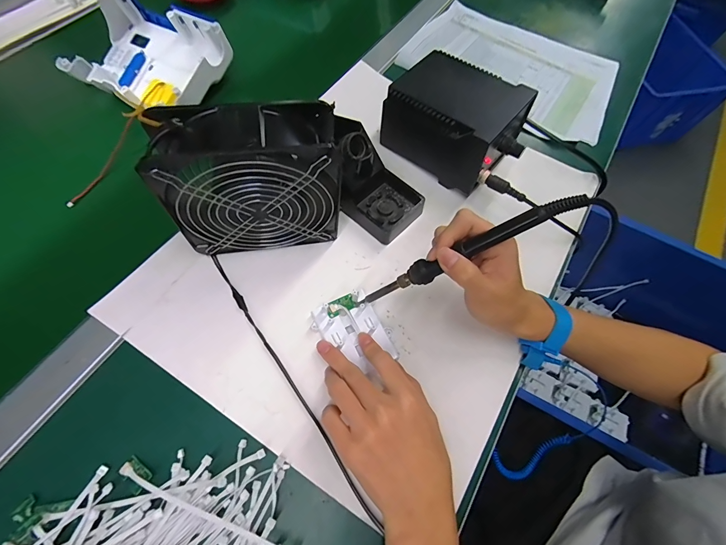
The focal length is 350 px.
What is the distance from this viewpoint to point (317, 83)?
72.6 centimetres

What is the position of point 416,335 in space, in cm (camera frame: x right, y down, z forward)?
(5.6, 6.5, 36.1)

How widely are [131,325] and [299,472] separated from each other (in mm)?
214

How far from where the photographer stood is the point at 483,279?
0.28 m

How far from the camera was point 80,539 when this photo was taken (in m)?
0.26

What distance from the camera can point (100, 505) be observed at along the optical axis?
27.3 cm

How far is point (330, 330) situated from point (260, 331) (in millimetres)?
70

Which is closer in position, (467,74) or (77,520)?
(77,520)

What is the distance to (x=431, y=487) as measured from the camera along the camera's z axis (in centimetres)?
25.7

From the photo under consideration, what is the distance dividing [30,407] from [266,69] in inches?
26.27

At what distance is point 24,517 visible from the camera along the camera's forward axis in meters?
0.27

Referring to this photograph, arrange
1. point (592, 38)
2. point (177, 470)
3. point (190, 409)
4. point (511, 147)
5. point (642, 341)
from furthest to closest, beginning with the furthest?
point (592, 38), point (511, 147), point (642, 341), point (190, 409), point (177, 470)

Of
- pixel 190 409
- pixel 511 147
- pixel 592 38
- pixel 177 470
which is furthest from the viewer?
pixel 592 38

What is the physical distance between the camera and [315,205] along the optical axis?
32.3 centimetres

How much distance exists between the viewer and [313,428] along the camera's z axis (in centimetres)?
31.2

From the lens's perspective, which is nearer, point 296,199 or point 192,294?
point 296,199

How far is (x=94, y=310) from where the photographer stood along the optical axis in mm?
333

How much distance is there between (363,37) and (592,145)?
1.23 m

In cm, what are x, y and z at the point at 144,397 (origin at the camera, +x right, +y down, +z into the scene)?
(-20.0, 11.4, 31.7)

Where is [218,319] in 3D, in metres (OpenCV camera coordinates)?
(-0.146, 0.048, 0.351)

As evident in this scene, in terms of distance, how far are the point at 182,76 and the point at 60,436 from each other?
446 millimetres

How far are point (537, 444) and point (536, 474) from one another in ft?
0.11

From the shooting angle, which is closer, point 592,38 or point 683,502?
point 683,502
